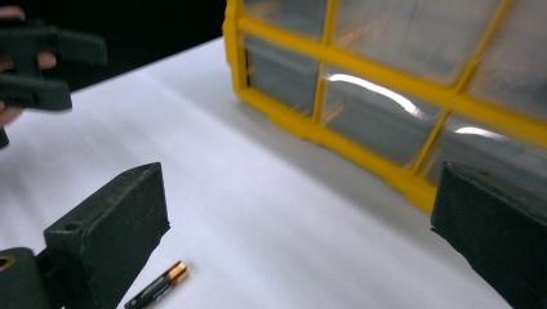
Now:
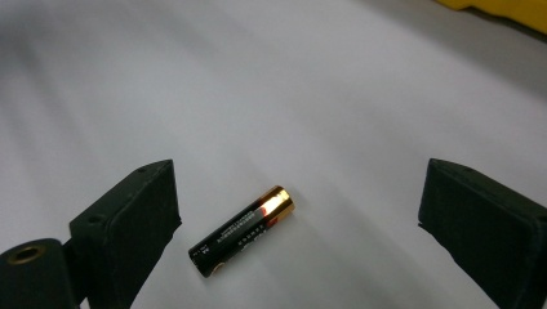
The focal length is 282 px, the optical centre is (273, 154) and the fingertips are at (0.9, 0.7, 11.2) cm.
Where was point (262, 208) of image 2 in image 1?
[169, 275]
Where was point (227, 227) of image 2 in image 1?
[147, 288]
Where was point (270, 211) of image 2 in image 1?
[173, 276]
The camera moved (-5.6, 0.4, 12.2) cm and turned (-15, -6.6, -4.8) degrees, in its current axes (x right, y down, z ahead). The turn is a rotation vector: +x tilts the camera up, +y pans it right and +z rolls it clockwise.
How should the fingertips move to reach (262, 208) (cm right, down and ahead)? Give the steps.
In image 1: (169, 275)
Lens distortion: small
With the camera's turn undone = (169, 275) rotated by (15, 6.6, 4.8) degrees = (204, 185)
Shift in x = 204 - 262 = -58 px
Pixels from centre = 204 - 273 = -69 px
Depth = (focal length * move right - pixels from centre * move ahead) / shift = (282 * (-5.6) - (-69) * 12.2) / (-58) = (-1579.2 - (-841.8)) / (-58) = -737.4 / (-58) = 12.7 cm
Right of the camera = (x - centre x) * depth / focal length = (262 - 273) * 12.7 / 282 = -0.5 cm
Down from the camera = (y - centre y) * depth / focal length = (208 - 154) * 12.7 / 282 = 2.4 cm
From the fingertips = (right, down, depth) - fingertips = (-0.5, 2.4, 12.7) - (0.9, 0.7, 11.2) = (-1.4, 1.7, 1.5) cm
Between the fingers? no
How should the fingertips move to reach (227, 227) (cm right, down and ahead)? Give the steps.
In image 1: (147, 288)
Lens distortion: small
With the camera's turn undone = (147, 288) rotated by (15, 6.6, 4.8) degrees = (186, 194)
Shift in x = 186 - 227 = -41 px
Pixels from centre = 186 - 273 = -87 px
Depth = (focal length * move right - pixels from centre * move ahead) / shift = (282 * (-5.6) - (-87) * 12.2) / (-41) = (-1579.2 - (-1061.4)) / (-41) = -517.8 / (-41) = 12.6 cm
Right of the camera = (x - centre x) * depth / focal length = (227 - 273) * 12.6 / 282 = -2.1 cm
Down from the camera = (y - centre y) * depth / focal length = (227 - 154) * 12.6 / 282 = 3.3 cm
From the fingertips = (right, down, depth) - fingertips = (-2.1, 3.3, 12.6) - (0.9, 0.7, 11.2) = (-3.0, 2.6, 1.4) cm
Between the fingers? no
